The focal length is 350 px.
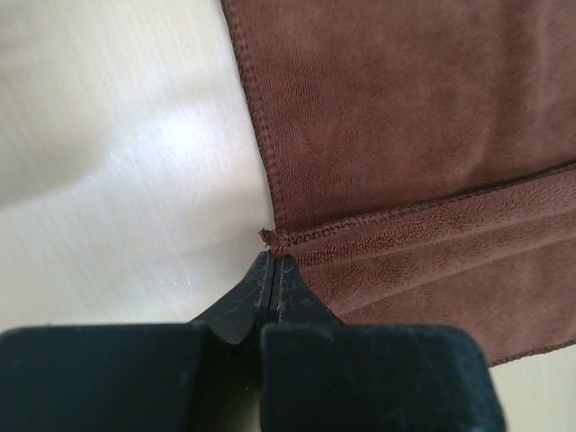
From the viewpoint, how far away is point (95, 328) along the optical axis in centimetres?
3.4

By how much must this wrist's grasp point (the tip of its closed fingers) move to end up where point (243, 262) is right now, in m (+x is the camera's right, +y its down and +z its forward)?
(-0.019, 0.006, 0.037)

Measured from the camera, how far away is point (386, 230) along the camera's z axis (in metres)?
0.173

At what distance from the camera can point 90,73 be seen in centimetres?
15.5

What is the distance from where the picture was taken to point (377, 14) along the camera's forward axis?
0.160 m

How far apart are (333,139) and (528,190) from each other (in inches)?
4.21

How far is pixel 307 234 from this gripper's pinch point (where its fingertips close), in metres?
0.028

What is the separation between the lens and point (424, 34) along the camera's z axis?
6.52 inches

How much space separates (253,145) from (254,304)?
0.334 ft

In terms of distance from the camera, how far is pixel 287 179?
0.173 m

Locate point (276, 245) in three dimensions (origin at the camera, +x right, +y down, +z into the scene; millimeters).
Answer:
(-7, 12, 169)

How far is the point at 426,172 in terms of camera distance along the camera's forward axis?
182 millimetres

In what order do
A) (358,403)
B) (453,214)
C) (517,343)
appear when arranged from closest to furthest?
(358,403) < (453,214) < (517,343)

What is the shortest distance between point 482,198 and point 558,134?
5.5 centimetres

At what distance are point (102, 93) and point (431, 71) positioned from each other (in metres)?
0.155

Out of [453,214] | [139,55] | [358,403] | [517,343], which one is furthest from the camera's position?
[517,343]

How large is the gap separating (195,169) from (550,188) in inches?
7.22

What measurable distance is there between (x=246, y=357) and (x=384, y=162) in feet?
0.485

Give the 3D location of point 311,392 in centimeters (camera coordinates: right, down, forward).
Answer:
(0.2, 1.5, 3.0)

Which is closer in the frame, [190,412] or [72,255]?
[190,412]

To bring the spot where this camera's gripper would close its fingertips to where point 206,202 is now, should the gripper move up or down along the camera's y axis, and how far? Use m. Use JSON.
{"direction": "up", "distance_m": 0.025}

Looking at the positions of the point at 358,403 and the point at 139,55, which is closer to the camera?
the point at 358,403

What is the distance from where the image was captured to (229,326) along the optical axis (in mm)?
73

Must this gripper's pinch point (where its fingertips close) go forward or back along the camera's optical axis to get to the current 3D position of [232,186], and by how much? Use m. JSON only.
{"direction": "forward", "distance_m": 0.026}

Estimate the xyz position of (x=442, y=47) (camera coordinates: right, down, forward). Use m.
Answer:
(0.073, -0.084, 0.168)

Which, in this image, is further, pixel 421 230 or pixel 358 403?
pixel 421 230

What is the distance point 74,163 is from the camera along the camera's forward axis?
0.539 feet
